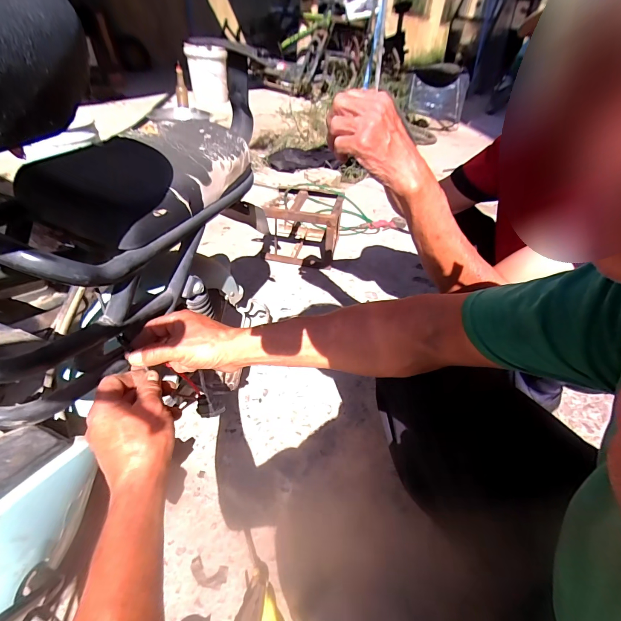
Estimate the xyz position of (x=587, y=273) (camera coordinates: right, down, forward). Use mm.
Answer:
(207, -28, 238)

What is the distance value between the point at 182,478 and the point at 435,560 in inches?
19.21

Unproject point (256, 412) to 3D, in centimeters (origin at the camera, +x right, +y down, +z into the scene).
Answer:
(-12.9, 24.1, 75.5)

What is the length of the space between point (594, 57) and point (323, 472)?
74.3 cm

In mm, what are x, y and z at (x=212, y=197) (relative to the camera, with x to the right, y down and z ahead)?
(-132, -152, 428)

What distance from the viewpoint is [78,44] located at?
21.0 cm

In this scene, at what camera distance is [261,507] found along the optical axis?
59.5 centimetres

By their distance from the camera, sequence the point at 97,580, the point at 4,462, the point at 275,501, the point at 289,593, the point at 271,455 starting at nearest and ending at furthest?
the point at 97,580, the point at 4,462, the point at 289,593, the point at 275,501, the point at 271,455

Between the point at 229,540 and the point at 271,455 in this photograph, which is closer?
the point at 229,540

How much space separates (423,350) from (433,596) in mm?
464

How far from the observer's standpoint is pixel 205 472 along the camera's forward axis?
0.644m

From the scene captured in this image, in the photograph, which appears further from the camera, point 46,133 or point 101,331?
point 101,331

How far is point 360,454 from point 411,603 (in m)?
0.246

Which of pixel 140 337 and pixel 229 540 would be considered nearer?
pixel 140 337

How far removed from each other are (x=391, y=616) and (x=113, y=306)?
62.0cm

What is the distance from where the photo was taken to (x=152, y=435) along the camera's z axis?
0.986 ft

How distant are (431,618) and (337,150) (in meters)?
0.714

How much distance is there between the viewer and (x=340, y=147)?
39.2cm

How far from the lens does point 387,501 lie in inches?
24.33

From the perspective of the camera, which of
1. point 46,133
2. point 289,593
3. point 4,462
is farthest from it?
point 289,593

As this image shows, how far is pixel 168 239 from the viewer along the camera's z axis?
0.369 m

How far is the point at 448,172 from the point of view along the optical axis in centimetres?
245.3

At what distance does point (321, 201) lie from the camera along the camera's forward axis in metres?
1.689
